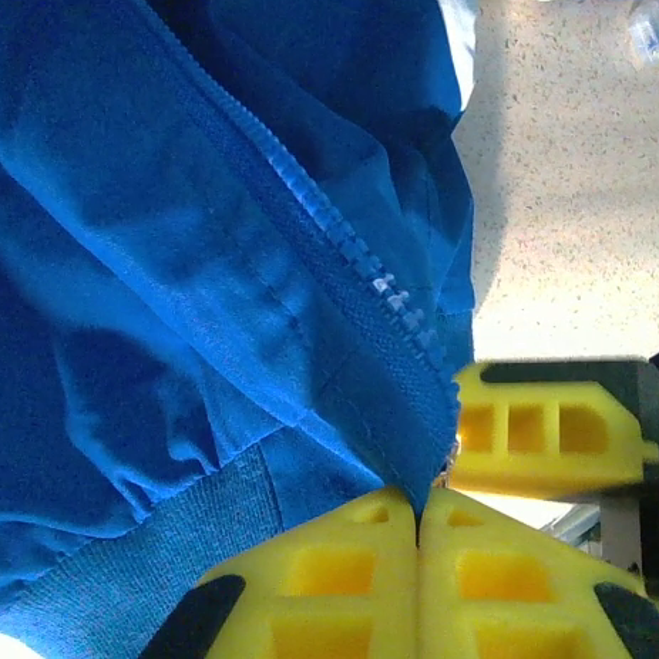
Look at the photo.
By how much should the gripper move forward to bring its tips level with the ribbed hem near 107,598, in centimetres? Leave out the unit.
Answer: 2.4
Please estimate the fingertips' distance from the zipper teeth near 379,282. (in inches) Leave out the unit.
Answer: 1.6
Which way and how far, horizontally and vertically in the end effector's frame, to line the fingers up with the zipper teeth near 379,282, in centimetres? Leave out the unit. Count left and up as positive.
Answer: 0.6, 3.7
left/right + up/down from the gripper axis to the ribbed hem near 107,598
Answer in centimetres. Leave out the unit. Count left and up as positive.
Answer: 8.0, -5.6
